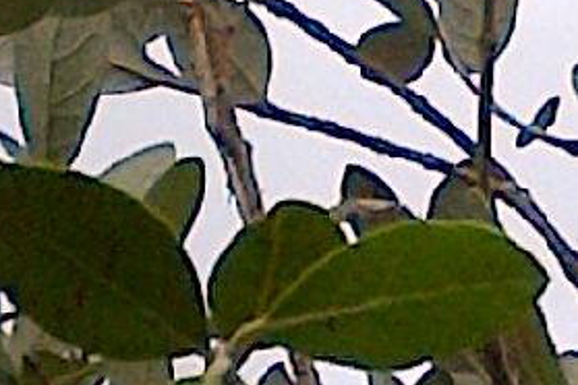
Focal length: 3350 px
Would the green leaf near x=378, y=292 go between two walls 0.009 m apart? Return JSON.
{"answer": false}
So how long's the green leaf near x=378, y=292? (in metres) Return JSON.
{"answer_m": 0.051}
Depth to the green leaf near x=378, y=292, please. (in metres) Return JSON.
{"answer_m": 0.520}
